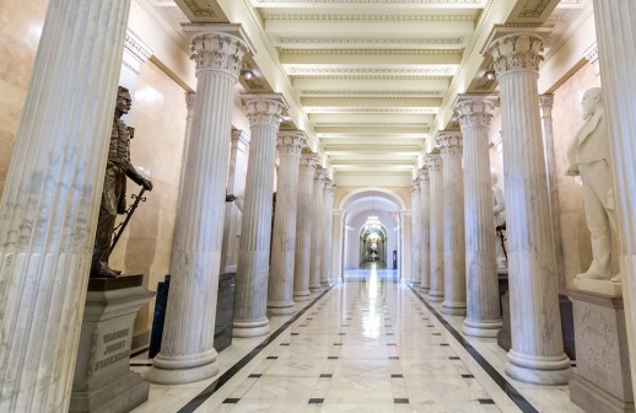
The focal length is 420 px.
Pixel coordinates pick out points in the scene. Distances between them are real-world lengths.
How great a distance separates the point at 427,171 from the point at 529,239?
930cm

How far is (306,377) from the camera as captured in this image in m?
5.21

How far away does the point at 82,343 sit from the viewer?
3958 mm

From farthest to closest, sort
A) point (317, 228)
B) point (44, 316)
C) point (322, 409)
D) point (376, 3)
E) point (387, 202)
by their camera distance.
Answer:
1. point (387, 202)
2. point (317, 228)
3. point (376, 3)
4. point (322, 409)
5. point (44, 316)

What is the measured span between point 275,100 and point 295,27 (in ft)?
4.79

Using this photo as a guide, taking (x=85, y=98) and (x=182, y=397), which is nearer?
(x=85, y=98)

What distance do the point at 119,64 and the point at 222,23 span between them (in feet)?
9.36

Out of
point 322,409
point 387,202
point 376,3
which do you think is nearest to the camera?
point 322,409

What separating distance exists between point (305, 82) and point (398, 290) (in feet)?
30.2

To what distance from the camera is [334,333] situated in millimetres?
7859

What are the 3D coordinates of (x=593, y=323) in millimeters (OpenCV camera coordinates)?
(2634, 1076, 3825)

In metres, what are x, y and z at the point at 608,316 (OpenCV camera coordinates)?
(2.59, 0.94, 3.55)

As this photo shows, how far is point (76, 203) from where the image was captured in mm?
2931

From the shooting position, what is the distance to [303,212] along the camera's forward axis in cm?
1266

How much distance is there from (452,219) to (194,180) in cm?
645

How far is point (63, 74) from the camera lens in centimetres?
293

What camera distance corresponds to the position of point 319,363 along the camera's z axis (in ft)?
19.2

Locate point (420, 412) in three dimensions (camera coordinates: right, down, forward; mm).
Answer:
(1000, 1846, 4012)

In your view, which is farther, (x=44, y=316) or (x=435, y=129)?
(x=435, y=129)

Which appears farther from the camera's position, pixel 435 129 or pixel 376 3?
pixel 435 129

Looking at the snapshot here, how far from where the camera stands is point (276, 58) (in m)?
8.31

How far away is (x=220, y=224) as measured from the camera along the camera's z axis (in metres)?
5.68

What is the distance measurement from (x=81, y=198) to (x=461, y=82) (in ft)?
23.0
